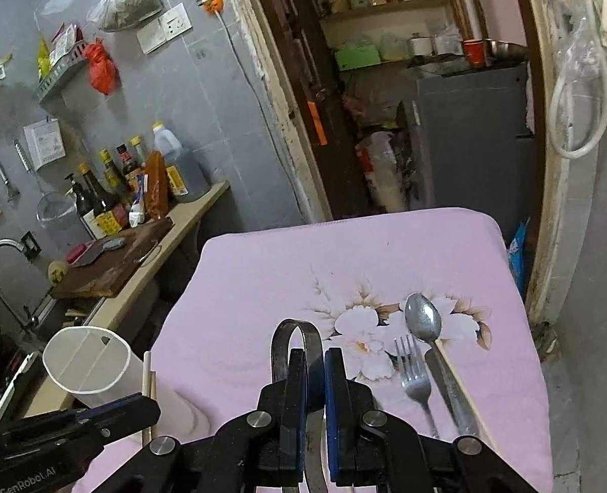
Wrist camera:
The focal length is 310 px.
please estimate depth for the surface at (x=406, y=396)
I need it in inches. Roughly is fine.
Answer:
roughly 10 in
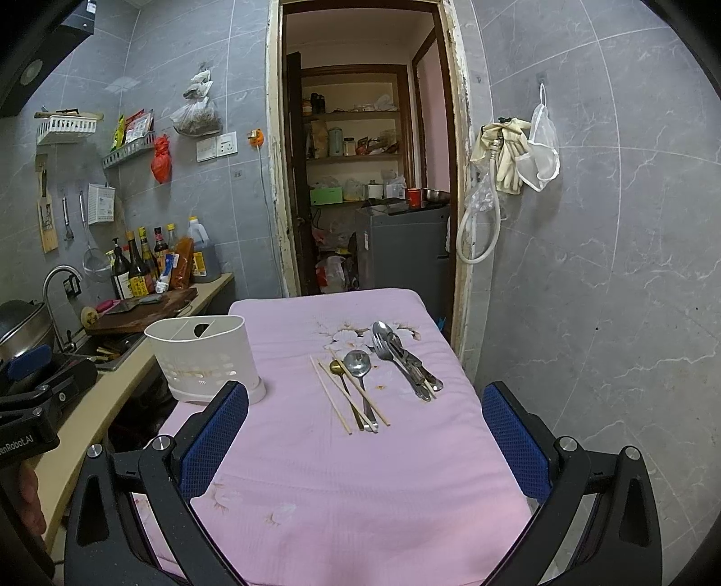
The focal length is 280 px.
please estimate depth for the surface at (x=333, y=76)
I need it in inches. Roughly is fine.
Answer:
roughly 66 in
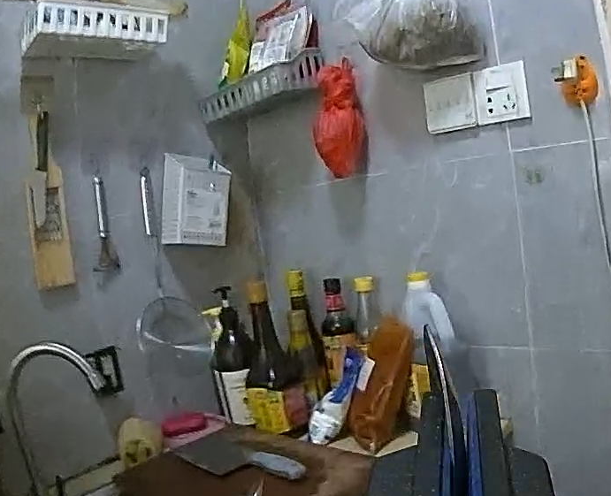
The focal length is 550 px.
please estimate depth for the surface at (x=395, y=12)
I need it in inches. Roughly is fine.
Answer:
roughly 29 in
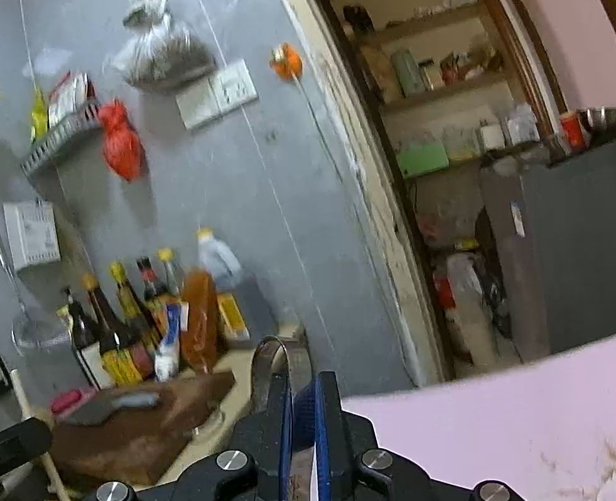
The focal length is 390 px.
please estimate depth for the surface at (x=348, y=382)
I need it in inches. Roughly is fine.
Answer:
roughly 32 in
